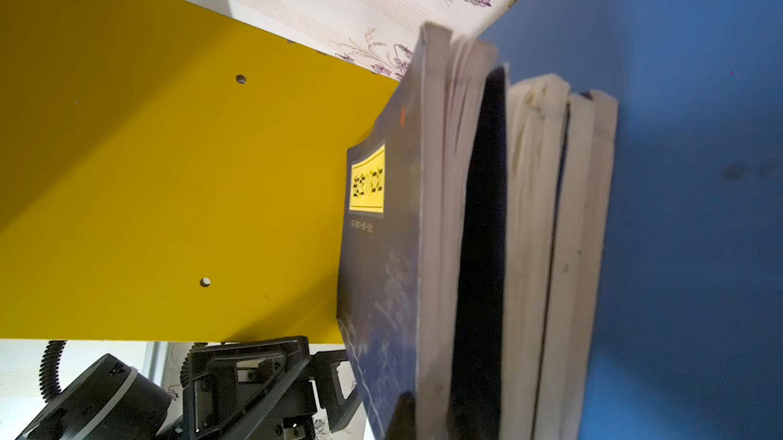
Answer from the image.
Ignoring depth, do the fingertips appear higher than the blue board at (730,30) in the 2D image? No
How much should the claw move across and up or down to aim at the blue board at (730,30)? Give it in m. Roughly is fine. 0.08m to the right, then 0.09m up
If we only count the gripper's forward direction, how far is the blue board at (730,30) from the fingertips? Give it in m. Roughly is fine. Approximately 0.03m
